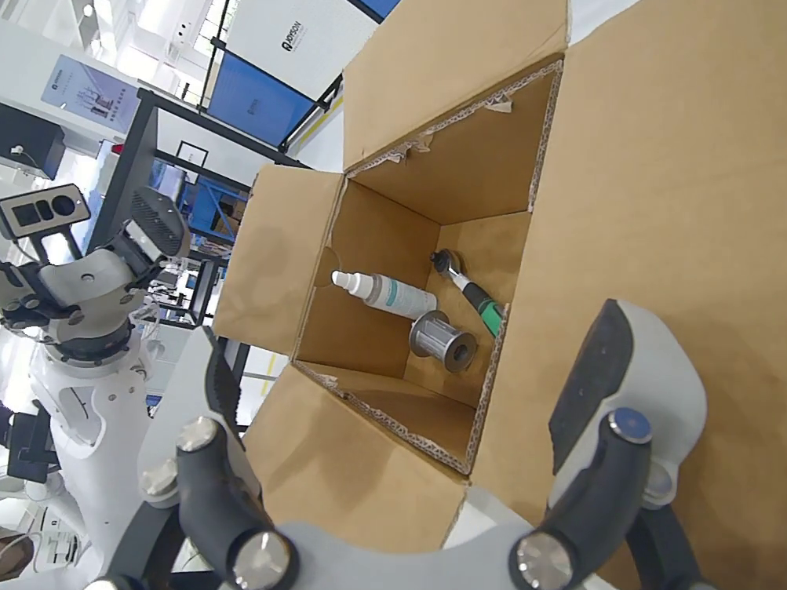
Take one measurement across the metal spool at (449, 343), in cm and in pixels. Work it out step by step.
True size ~ 7.5 cm
Endpoints: (412, 325), (474, 356)
Size in pixels = sqrt((474 - 412)**2 + (356 - 325)**2) = 69 px
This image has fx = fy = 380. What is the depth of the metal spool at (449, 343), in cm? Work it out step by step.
Distance from the camera = focal length * true size / size in pixels = 380 * 7.5 / 69 = 41.3 cm
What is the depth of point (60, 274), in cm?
26.7
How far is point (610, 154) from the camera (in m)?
0.166
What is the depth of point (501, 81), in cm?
23.8
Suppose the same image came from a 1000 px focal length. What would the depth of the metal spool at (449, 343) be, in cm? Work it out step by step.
Distance from the camera = focal length * true size / size in pixels = 1000 * 7.5 / 69 = 108.7 cm
